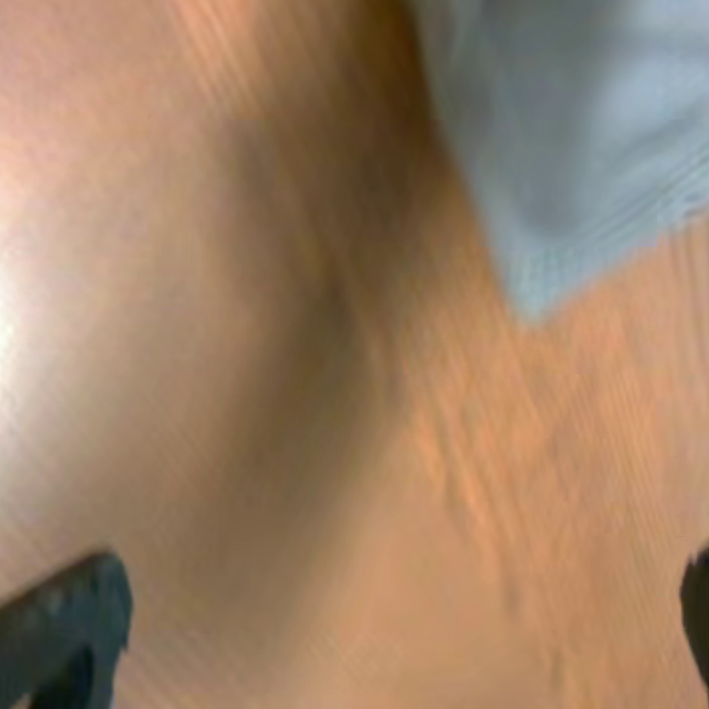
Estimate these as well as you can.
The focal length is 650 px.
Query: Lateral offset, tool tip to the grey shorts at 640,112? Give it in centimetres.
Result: Right by 10.8 centimetres
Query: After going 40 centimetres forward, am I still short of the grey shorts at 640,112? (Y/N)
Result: N
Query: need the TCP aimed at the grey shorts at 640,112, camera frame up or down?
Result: Up
